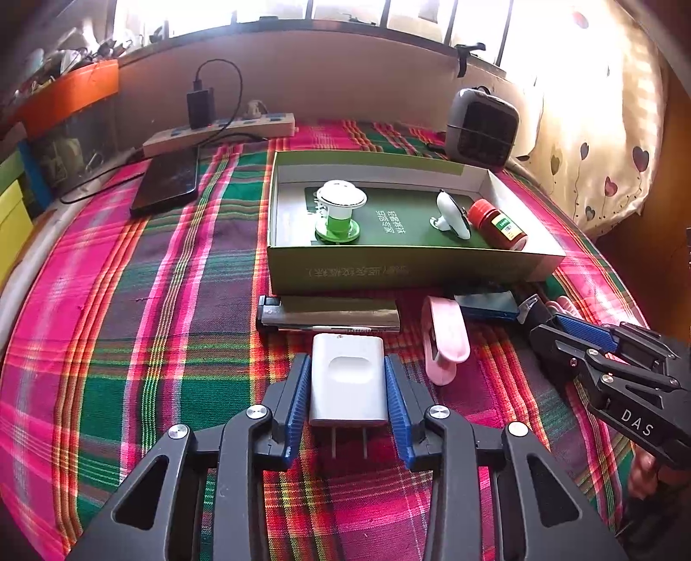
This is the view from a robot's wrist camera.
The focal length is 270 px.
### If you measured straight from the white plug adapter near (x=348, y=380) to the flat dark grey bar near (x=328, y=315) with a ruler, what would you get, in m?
0.042 metres

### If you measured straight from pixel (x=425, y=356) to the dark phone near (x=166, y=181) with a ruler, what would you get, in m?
0.297 metres

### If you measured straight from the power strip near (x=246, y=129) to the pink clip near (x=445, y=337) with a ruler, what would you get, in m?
0.392 metres

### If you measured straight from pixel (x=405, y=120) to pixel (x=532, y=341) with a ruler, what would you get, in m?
0.511 metres

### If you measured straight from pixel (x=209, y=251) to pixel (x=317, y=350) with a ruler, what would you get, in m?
0.120 metres

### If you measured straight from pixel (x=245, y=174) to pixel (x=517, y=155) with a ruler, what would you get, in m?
0.630 metres

